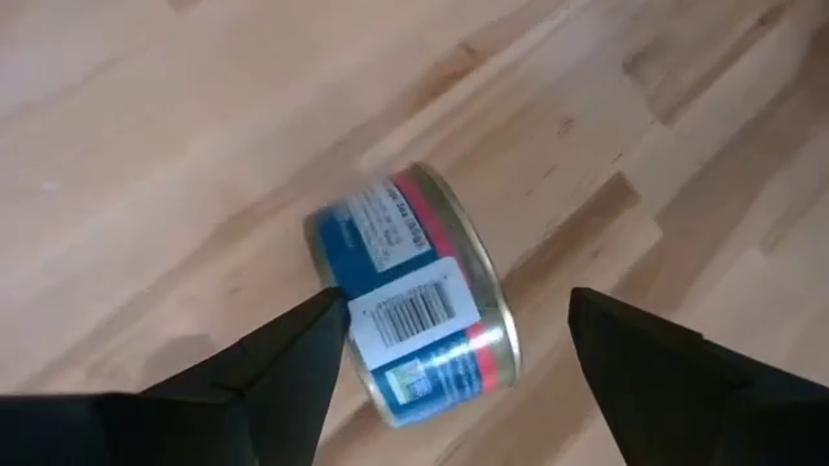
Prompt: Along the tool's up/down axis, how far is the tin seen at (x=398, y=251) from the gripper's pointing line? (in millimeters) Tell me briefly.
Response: It's 9 mm up.

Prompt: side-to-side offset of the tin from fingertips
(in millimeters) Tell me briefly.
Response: Maybe 18 mm left.

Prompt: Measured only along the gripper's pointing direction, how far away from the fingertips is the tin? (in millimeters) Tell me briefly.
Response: Roughly 14 mm.

